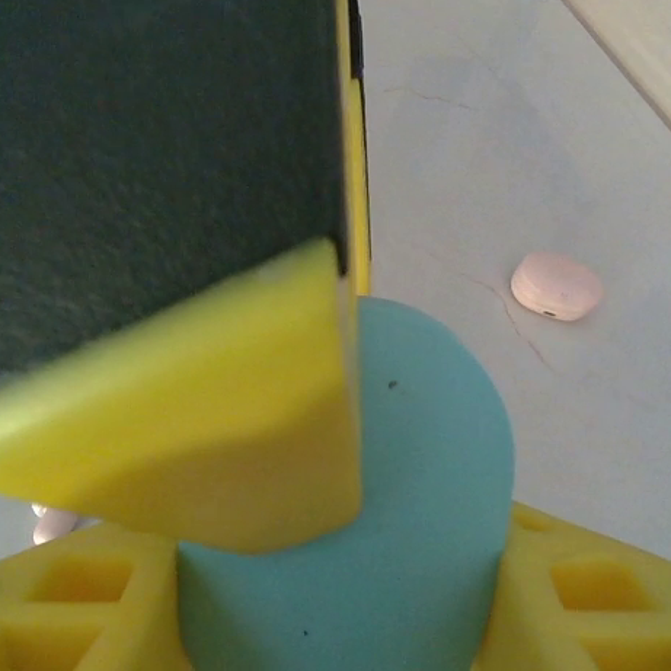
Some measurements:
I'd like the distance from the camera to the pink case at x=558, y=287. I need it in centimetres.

The pink case at x=558, y=287 sits about 38.4 cm away.

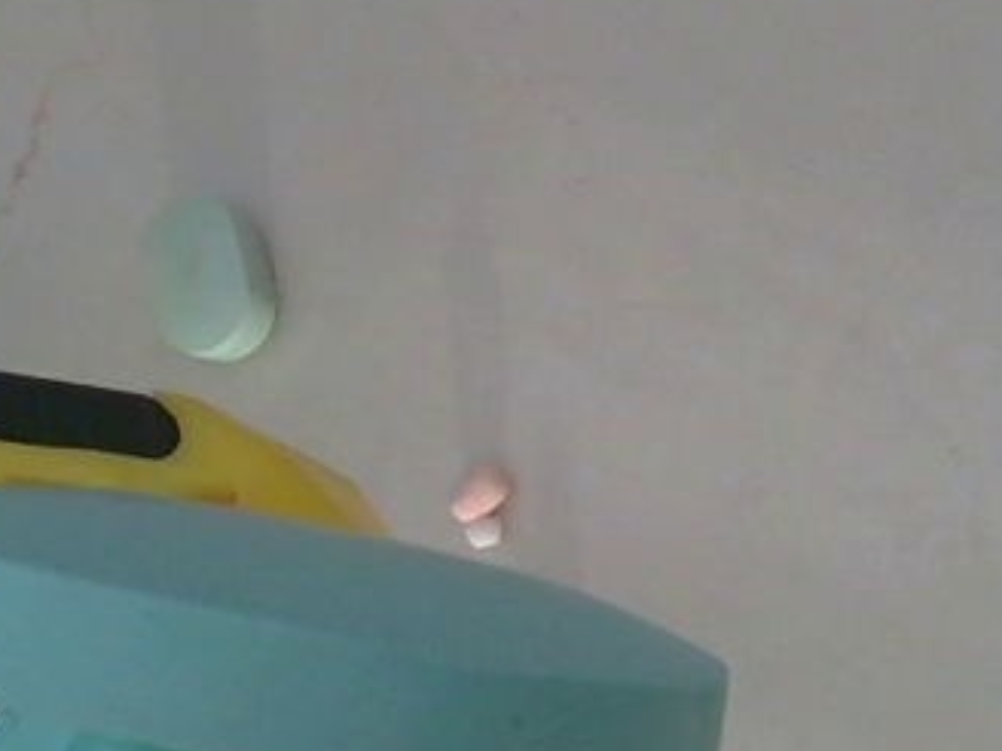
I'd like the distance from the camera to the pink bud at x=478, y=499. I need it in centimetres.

The pink bud at x=478, y=499 sits about 39.4 cm away.

